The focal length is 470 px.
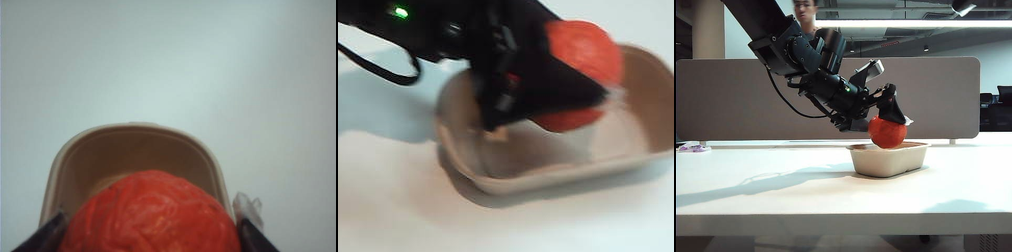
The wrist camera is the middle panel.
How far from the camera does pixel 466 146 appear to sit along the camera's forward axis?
0.386 metres

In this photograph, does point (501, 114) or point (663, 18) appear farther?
point (663, 18)

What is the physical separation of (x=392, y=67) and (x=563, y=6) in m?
0.189

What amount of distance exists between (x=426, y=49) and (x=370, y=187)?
0.468 ft

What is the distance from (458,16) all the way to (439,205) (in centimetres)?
15.8

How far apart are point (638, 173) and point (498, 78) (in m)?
0.193

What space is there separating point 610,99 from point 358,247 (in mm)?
206

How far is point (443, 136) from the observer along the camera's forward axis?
0.345 metres

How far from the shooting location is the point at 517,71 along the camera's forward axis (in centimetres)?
25.0

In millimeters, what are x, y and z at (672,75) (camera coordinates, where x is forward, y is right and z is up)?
(390, 128, 38)

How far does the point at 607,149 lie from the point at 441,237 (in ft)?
0.511

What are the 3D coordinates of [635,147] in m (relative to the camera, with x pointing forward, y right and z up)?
(0.405, 0.106, -0.018)

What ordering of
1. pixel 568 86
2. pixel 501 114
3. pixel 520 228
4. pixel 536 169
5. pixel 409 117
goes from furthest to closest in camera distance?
pixel 409 117, pixel 536 169, pixel 520 228, pixel 568 86, pixel 501 114

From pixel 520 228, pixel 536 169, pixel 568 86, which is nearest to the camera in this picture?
pixel 568 86

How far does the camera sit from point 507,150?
394mm

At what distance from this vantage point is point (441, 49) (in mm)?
277

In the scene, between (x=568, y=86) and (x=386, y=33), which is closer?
(x=386, y=33)

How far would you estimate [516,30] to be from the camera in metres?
0.251

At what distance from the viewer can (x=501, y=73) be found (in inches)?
9.69

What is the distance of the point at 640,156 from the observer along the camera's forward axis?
1.133ft

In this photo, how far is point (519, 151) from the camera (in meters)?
0.394

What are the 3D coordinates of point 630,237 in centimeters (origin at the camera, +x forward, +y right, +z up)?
(36.1, 9.2, -8.3)

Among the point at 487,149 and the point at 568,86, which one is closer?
the point at 568,86
